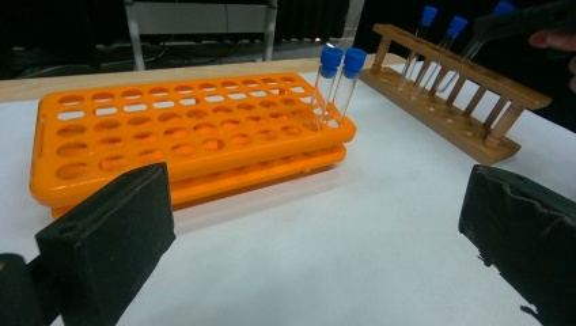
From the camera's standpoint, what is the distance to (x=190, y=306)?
178 millimetres

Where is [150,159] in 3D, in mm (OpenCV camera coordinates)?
(-96, -3, 204)

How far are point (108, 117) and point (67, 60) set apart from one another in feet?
5.92

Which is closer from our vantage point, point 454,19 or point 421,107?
point 454,19

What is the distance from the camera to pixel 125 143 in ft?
0.69

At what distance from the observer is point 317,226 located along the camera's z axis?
24.0 cm

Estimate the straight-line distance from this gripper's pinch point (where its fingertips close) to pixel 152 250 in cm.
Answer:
6.0

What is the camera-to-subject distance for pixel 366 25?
4.830 ft

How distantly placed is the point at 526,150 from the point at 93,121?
49.3 centimetres

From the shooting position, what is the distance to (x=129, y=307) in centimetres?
17.2

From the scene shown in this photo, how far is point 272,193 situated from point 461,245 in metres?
0.17

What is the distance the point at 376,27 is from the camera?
43.4cm

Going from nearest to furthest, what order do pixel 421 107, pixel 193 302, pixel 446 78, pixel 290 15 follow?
pixel 193 302
pixel 421 107
pixel 446 78
pixel 290 15

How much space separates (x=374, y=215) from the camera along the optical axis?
0.26 meters

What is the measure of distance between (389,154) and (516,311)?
0.583ft

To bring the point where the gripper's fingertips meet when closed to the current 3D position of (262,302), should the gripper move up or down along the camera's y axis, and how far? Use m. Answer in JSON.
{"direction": "down", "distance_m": 0.080}

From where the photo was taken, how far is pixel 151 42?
1.94 m

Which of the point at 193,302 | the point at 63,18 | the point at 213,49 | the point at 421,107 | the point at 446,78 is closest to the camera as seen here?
the point at 193,302

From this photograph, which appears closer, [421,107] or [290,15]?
[421,107]

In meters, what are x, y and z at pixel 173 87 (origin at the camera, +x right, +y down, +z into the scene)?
(-0.108, -0.072, 0.278)

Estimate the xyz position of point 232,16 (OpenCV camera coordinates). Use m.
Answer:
(-0.312, -0.832, 1.663)

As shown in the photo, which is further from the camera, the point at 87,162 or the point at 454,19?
the point at 454,19

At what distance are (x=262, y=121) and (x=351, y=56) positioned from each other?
0.300ft

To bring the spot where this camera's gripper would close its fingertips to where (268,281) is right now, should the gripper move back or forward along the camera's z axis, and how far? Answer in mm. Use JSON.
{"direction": "forward", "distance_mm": 84}

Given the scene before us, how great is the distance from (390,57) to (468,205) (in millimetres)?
653

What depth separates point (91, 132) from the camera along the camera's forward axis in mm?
213

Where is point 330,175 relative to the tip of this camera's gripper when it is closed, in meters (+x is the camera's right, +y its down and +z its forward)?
(0.032, 0.004, 0.177)
